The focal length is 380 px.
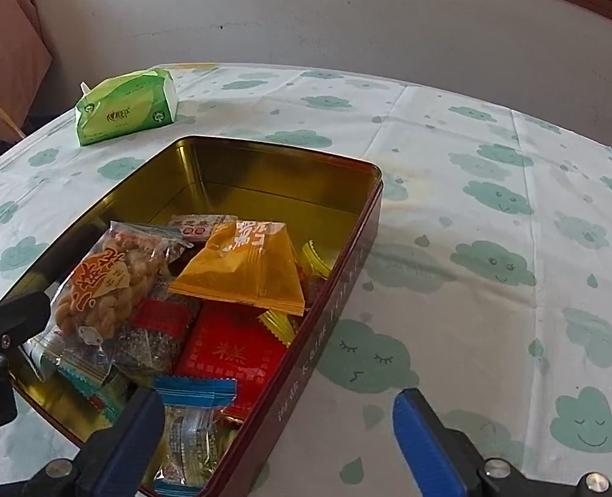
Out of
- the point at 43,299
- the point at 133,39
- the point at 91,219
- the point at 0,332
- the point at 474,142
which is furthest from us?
the point at 133,39

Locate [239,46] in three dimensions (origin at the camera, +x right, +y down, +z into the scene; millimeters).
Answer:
(-242, -793, 1309)

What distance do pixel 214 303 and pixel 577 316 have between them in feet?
0.810

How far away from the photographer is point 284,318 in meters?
0.188

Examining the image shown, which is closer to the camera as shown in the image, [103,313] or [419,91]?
[103,313]

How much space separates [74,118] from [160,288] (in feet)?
1.766

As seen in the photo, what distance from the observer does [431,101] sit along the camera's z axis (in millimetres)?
495

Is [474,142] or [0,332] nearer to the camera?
[0,332]

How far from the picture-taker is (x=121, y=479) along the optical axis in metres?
0.068

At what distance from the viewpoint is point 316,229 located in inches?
11.27

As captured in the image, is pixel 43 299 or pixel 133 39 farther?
pixel 133 39

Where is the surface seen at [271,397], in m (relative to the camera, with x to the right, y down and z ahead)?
(-0.013, 0.059, 0.141)

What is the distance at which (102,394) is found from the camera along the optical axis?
0.541 ft

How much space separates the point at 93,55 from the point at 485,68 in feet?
6.034

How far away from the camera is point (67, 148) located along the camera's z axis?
44.2 cm

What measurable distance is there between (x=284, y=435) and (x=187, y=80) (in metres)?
0.622

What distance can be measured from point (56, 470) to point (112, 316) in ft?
0.376

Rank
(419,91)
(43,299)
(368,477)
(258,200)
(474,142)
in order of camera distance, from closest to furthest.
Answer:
(43,299), (368,477), (258,200), (474,142), (419,91)

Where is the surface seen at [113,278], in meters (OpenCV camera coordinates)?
(-0.098, 0.014, 0.174)

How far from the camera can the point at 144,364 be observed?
159mm

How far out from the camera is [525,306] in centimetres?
22.6

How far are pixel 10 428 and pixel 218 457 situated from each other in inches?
5.84

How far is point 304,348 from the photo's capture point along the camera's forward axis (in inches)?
6.34
